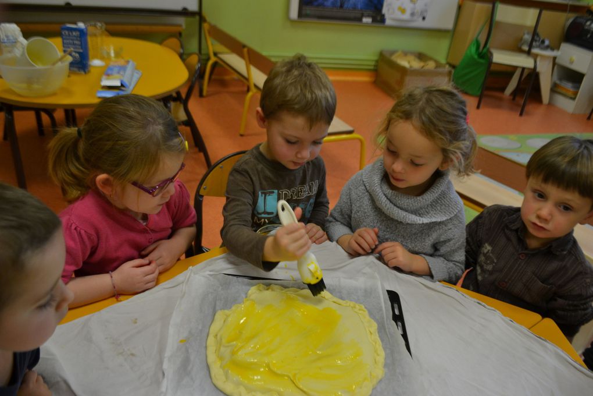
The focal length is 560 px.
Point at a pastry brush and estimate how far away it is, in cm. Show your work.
Location: (304, 260)
Edges: (281, 200), (319, 292)
Size in the image = √((319 - 281)² + (292 - 200)²) = 100 px
True size ≈ 19.4 cm
Distance from the camera = focal length × true size / size in the image = 560 × 19.4 / 100 = 108.6 cm
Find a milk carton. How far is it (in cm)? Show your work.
Location: (77, 46)
Edges: (71, 24), (82, 72)
Size in the image = √((82 - 71)² + (72 - 24)²) = 49 px
True size ≈ 18.6 cm
Distance from the camera = focal length × true size / size in the image = 560 × 18.6 / 49 = 212.6 cm
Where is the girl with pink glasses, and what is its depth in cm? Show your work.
Location: (122, 198)
Edges: (115, 294), (129, 95)
Size in the image = √((129 - 115)² + (294 - 95)²) = 199 px
True size ≈ 40.0 cm
Distance from the camera = focal length × true size / size in the image = 560 × 40.0 / 199 = 112.6 cm
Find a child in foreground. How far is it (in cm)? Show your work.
Location: (283, 169)
Edges: (260, 267), (306, 58)
Size in the image = √((306 - 260)² + (267 - 58)²) = 214 px
True size ≈ 47.0 cm
Distance from the camera = focal length × true size / size in the image = 560 × 47.0 / 214 = 123.0 cm
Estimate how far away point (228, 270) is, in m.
1.199
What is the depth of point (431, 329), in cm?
112.6
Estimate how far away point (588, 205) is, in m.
1.207
